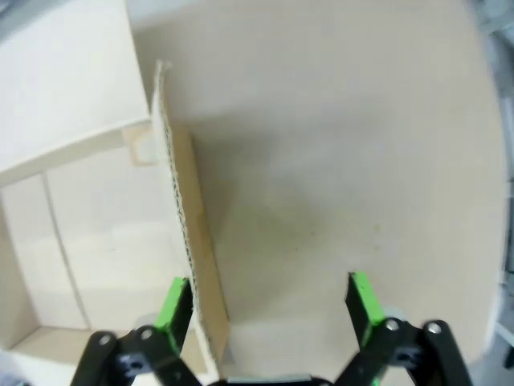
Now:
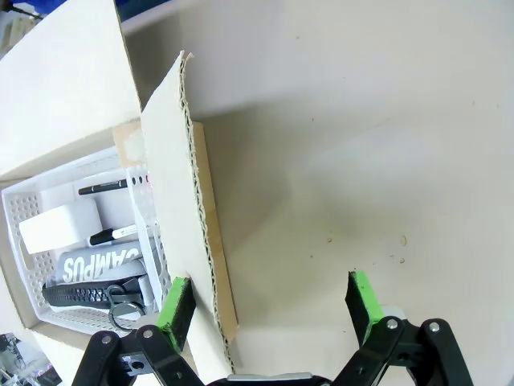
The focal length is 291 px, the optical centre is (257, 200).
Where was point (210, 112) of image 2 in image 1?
[198, 119]
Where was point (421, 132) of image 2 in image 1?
[389, 136]
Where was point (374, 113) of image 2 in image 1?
[349, 120]
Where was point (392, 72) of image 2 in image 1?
[364, 85]
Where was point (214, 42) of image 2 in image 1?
[202, 52]
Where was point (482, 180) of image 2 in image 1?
[441, 175]
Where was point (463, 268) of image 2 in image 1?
[430, 252]
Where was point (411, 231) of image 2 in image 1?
[383, 221]
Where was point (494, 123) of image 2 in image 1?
[450, 127]
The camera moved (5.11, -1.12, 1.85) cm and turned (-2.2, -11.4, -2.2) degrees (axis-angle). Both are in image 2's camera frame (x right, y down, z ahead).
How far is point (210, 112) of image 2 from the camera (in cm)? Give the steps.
In image 1: (198, 119)
Lens distortion: small
Corrected for the turn = (198, 119) rotated by (2.2, 11.4, 2.2) degrees = (260, 107)
Shift in x = 260 - 210 = 50 px
Pixels from centre = 260 - 257 = 3 px
Depth = (focal length * move right - pixels from centre * move ahead) / shift = (291 * 5.11 - 3 * 1.85) / 50 = (1487.01 - 5.55) / 50 = 1481.46 / 50 = 29.6 cm
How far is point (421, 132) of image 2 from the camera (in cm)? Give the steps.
In image 1: (389, 136)
Lens distortion: too large to triangulate
Estimated depth ~ 24.7 cm
